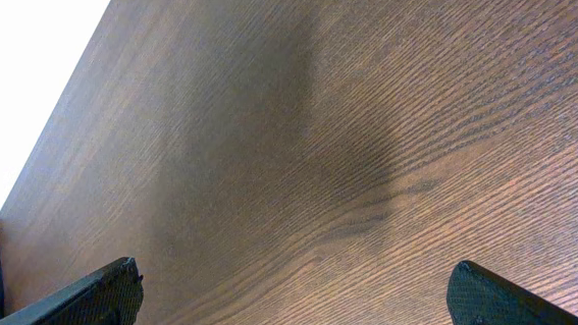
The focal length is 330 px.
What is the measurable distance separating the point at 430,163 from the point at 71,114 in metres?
0.508

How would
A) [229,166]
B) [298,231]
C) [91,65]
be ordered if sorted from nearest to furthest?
[298,231]
[229,166]
[91,65]

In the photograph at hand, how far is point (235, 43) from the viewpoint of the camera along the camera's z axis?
0.297 metres

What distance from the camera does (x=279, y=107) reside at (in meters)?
0.267

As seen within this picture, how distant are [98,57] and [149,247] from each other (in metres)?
0.272

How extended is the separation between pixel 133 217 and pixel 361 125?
0.975ft

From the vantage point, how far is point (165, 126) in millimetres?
356

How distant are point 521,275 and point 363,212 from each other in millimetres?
93

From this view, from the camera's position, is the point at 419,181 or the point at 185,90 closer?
the point at 419,181

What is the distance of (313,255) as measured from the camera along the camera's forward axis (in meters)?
0.246

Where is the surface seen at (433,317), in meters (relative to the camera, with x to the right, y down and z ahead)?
(0.087, 0.092, 0.197)

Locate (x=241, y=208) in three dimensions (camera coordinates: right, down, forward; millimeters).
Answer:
(-41, 40, 289)

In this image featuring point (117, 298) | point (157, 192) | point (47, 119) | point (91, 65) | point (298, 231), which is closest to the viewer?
point (117, 298)

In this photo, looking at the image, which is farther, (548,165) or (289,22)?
(289,22)

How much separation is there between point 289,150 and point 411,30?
0.121 m

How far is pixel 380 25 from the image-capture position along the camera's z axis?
219 millimetres

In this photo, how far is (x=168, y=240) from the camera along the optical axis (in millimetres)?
348

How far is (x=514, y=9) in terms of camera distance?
0.572 feet

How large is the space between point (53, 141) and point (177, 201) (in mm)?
332

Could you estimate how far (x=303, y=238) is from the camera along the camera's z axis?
251mm

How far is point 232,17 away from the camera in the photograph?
30.0 centimetres

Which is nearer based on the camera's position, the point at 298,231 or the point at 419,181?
the point at 419,181

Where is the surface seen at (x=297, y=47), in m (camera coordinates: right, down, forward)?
(0.007, -0.091, 0.258)
